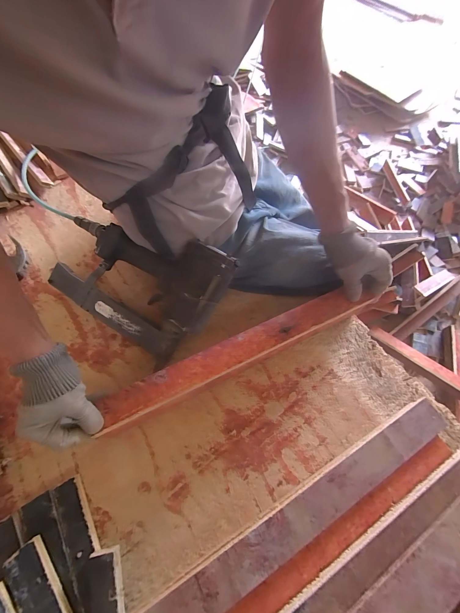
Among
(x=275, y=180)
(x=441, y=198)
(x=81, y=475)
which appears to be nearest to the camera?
(x=81, y=475)

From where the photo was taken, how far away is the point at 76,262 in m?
0.546

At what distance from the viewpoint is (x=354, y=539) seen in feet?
1.083

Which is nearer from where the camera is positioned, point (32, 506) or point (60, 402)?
point (60, 402)

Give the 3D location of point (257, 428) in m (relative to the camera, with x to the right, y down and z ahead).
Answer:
(0.046, 0.203, 0.402)

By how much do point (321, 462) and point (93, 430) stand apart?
13.54 inches

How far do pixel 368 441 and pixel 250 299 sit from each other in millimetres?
311

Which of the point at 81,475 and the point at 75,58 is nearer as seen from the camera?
the point at 75,58

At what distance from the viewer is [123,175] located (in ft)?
1.047

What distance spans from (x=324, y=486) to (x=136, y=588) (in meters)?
0.281

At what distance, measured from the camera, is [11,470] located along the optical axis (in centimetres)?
37.3

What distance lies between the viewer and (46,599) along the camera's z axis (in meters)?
0.293

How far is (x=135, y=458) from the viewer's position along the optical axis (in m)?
0.378

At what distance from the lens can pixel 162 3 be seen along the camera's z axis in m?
0.170

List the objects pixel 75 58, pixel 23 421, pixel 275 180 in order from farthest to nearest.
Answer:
pixel 275 180
pixel 23 421
pixel 75 58

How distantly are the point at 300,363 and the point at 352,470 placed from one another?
171 millimetres

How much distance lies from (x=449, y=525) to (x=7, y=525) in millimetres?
590

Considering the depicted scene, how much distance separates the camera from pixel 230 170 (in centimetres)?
39.5

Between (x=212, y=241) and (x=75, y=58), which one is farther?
(x=212, y=241)

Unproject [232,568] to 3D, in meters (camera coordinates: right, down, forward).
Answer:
(0.003, 0.331, 0.305)

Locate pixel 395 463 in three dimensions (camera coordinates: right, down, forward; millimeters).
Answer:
(246, 234, 361)

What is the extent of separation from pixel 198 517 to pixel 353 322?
0.428m

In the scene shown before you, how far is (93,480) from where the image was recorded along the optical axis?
1.195 feet
